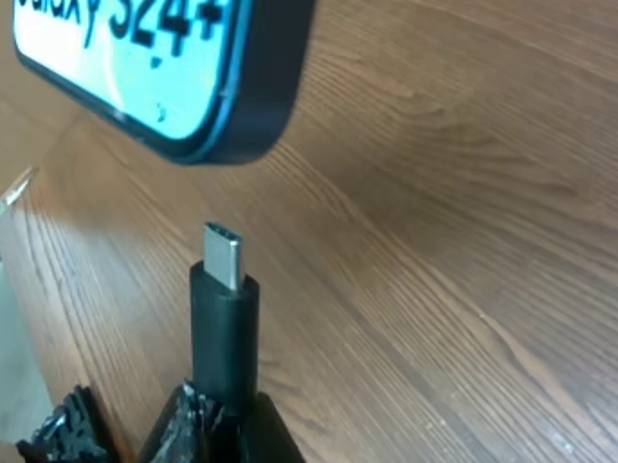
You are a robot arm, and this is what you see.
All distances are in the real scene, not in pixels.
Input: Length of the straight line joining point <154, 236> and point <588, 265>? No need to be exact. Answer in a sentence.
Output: The actual distance between point <154, 236> and point <588, 265> is close to 47 cm.
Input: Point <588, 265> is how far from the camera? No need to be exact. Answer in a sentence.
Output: The distance from the camera to point <588, 265> is 46 cm.
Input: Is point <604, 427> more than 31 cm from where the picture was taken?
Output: Yes
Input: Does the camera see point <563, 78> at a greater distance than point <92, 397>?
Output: No
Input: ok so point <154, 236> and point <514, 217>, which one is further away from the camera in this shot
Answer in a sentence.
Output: When point <154, 236> and point <514, 217> are compared by camera distance, the farther is point <154, 236>.
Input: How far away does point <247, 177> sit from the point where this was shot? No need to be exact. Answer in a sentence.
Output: In this image, the depth of point <247, 177> is roughly 67 cm.
